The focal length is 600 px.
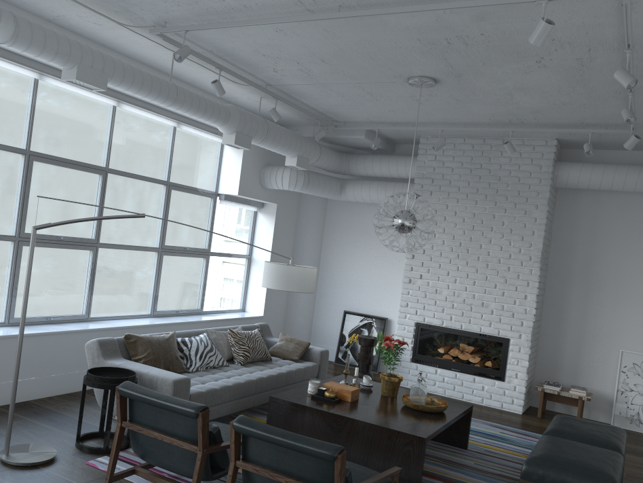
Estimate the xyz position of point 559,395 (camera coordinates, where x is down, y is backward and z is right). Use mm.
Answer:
(1791, -7020, 2764)

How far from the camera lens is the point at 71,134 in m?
21.7

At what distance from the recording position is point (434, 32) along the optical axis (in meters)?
4.23

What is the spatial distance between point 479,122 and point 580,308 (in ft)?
8.57

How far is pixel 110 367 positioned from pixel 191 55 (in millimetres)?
2841

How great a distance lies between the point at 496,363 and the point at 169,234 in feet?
69.9

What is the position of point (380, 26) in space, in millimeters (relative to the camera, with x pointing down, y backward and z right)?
(-1508, -4248, 417)

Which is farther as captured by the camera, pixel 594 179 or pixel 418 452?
pixel 594 179

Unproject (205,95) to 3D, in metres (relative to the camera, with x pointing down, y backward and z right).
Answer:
(-1.66, -6.83, -1.32)

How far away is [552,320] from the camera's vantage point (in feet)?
24.5

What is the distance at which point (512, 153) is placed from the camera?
21.5 ft

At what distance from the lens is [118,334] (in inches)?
238

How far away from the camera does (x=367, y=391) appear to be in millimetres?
5390

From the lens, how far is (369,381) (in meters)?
5.49

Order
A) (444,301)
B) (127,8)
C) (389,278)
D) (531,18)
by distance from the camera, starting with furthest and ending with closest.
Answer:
(389,278), (444,301), (127,8), (531,18)

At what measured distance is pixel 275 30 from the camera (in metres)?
4.59

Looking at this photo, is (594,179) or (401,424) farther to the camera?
(594,179)

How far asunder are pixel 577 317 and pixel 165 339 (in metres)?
4.95

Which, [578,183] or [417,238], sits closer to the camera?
[417,238]

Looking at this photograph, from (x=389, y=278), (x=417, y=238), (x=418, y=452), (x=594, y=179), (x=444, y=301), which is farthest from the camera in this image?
(x=389, y=278)

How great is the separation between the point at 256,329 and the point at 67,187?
17.4 m

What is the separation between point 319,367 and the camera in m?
6.45

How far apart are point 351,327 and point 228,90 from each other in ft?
12.5
